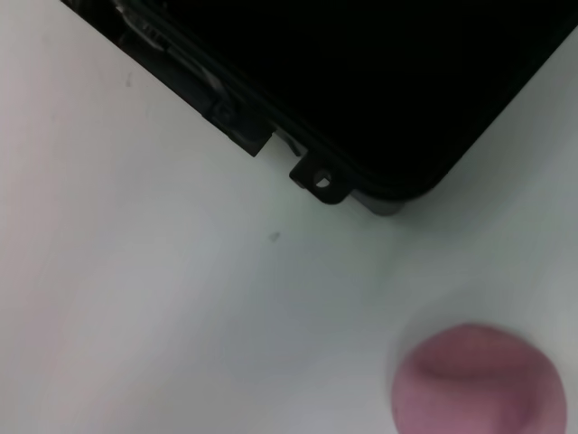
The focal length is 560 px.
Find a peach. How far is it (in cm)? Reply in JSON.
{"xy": [479, 380], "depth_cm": 23.5}
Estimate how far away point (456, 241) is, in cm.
27.1
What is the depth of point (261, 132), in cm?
21.7
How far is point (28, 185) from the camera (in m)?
0.309
